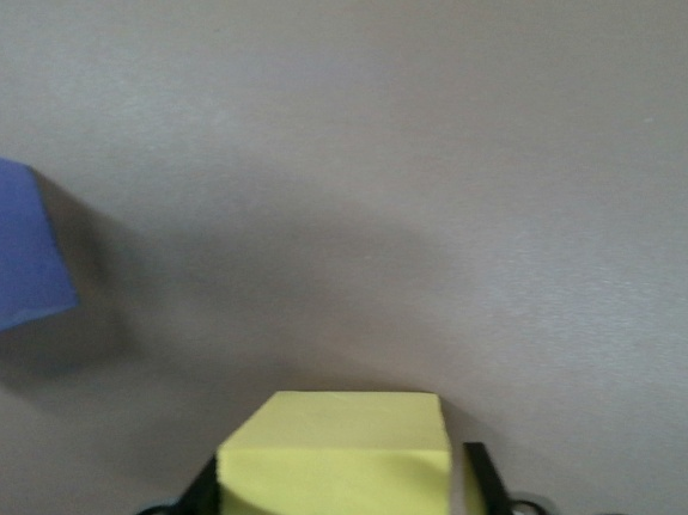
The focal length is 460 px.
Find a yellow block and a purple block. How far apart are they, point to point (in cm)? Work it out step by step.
Yellow block: at (332, 478), depth ~ 11.4 cm
Purple block: at (37, 289), depth ~ 17.0 cm
Gap in the image plane ~ 12.5 cm
Depth gap = 17.0 - 11.4 = 5.6 cm
Total distance = sqrt(gap in the image plane**2 + depth gap**2) = sqrt(12.5**2 + 5.6**2) = 13.7 cm
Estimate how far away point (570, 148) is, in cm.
17.2
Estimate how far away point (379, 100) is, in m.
0.17
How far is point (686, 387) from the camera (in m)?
0.17
